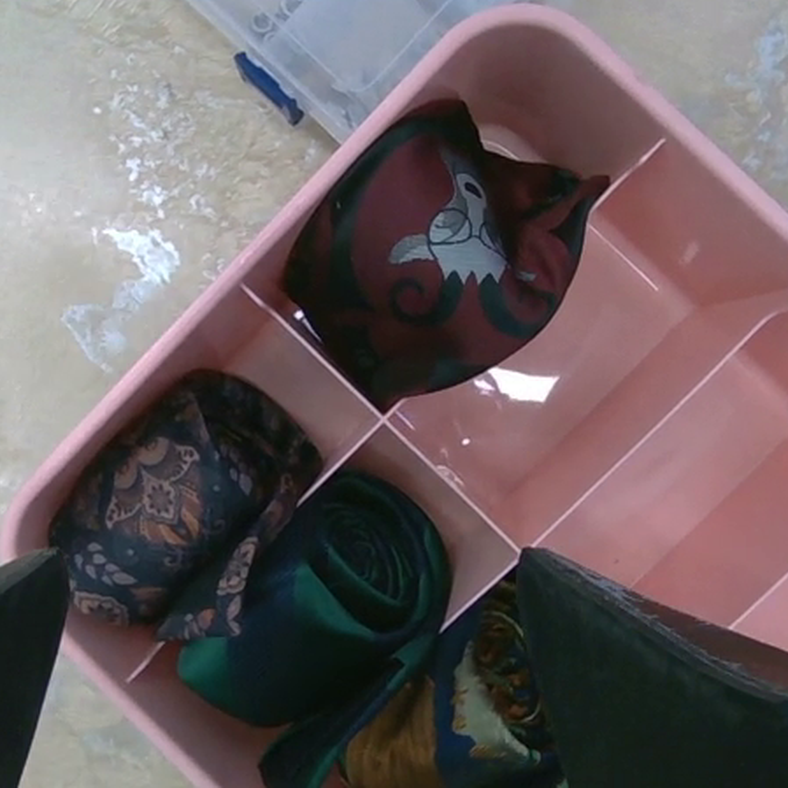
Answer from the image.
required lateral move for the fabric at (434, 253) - Right.
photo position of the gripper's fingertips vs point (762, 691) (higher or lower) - Higher.
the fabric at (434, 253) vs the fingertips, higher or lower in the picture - Higher.
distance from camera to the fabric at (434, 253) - 8.5 inches.
